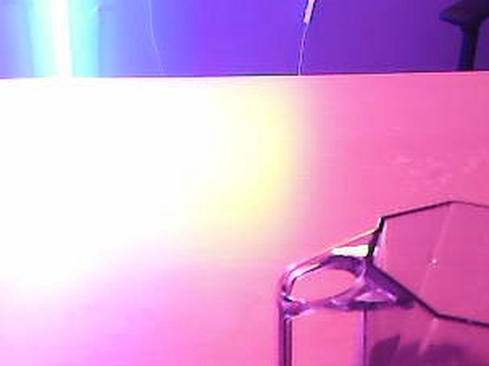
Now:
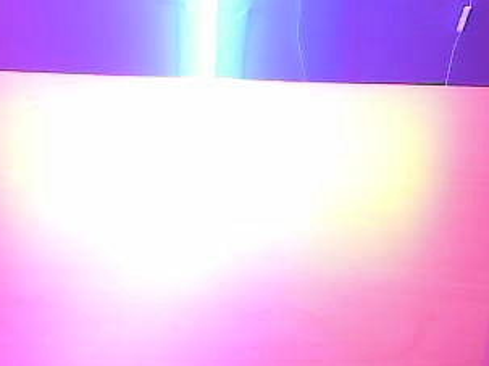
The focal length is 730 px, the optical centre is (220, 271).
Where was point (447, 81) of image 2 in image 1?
[300, 70]
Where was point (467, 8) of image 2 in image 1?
[311, 0]
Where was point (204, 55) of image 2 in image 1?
[58, 55]
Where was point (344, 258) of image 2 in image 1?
[176, 250]
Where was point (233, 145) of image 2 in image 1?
[67, 145]
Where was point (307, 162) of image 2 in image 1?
[142, 157]
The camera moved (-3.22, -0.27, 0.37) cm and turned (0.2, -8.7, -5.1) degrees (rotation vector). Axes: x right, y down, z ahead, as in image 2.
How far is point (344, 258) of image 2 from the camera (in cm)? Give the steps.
In image 1: (176, 250)
Lens distortion: small
Corrected for the turn = (176, 250) rotated by (-0.2, 8.7, 5.1) degrees = (289, 254)
Disparity in x = 289 - 344 = -55 px
Pixels from centre = 289 - 220 = 69 px
Depth = (focal length · move right - pixels from centre · move ahead) / disparity = (730 · (-3.22) - 69 · 0.37) / (-55) = (-2350.6 - 25.53) / (-55) = -2376.13 / (-55) = 43.2 cm
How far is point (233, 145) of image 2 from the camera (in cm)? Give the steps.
In image 1: (67, 145)
Lens distortion: small
Corrected for the turn = (67, 145) rotated by (-0.2, 8.7, 5.1) degrees = (191, 142)
Disparity in x = 191 - 233 = -42 px
Pixels from centre = 191 - 220 = -29 px
Depth = (focal length · move right - pixels from centre · move ahead) / disparity = (730 · (-3.22) - (-29) · 0.37) / (-42) = (-2350.6 - (-10.73)) / (-42) = -2339.87 / (-42) = 55.7 cm
